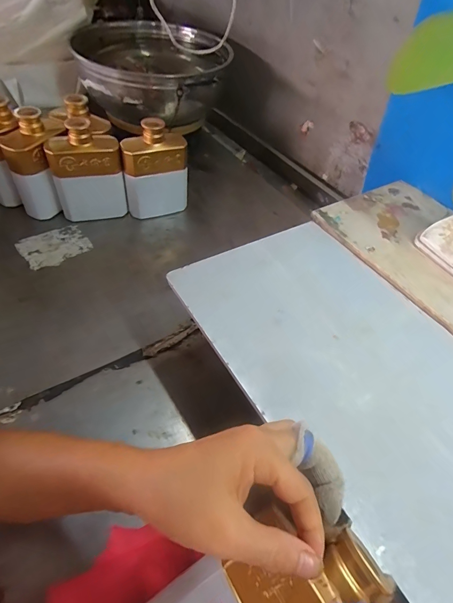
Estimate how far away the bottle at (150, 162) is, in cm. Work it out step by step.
Edge pixels: (150, 117), (162, 216)
Physical span ≈ 18.2 cm
Apparent span = √((162 − 150)² + (216 − 117)²) = 100 px
Focal length ≈ 330 px
Distance = focal length × physical span / apparent span = 330 × 18.2 / 100 = 60.1 cm
